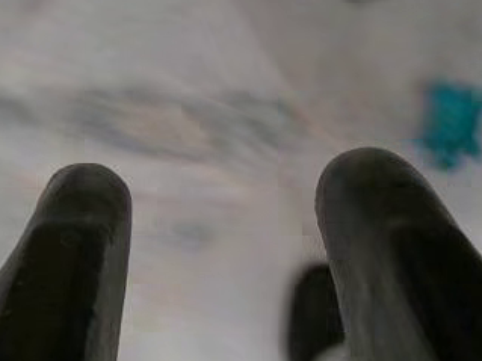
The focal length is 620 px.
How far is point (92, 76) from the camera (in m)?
0.676
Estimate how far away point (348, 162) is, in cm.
10.3
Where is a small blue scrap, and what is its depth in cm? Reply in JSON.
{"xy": [458, 109], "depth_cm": 65.7}
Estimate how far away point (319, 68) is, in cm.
66.5
